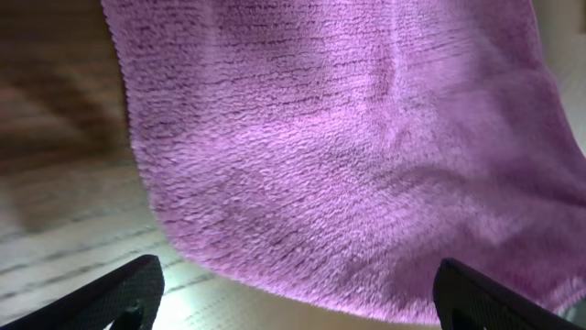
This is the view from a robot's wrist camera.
how far do I still have to push forward to be even with the fuzzy cloth at (348, 138)
[a] 10 cm
[b] 3 cm
[c] 5 cm
Answer: [a] 10 cm
In order to align with the fuzzy cloth at (348, 138), should the arm translate left or right?
[a] right
[b] left
Answer: [a] right
